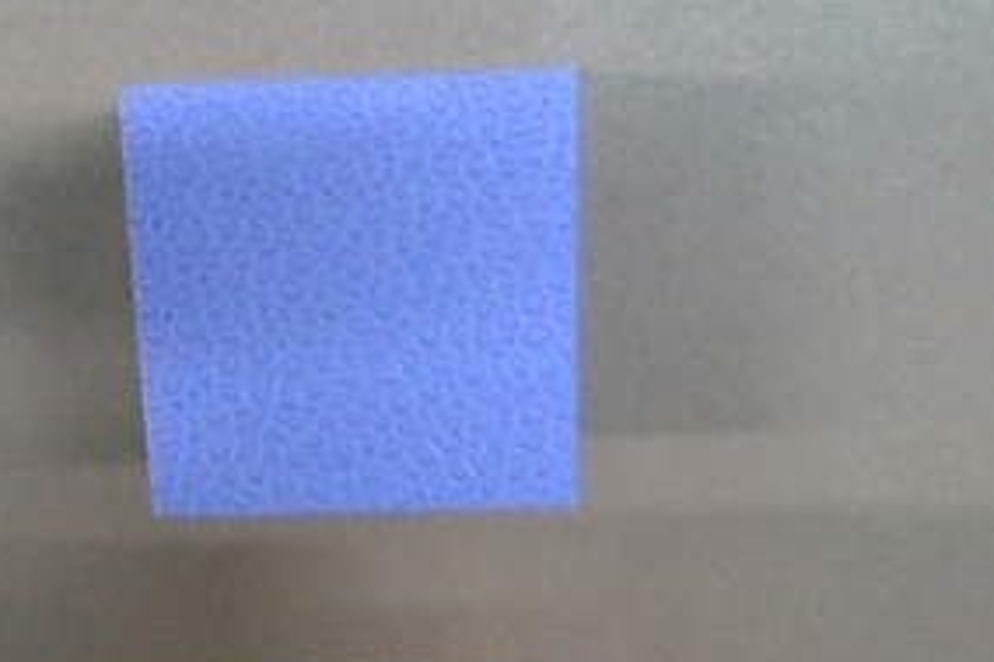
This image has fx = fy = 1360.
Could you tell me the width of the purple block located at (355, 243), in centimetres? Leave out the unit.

6.0

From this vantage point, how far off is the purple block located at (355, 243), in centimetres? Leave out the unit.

18.3

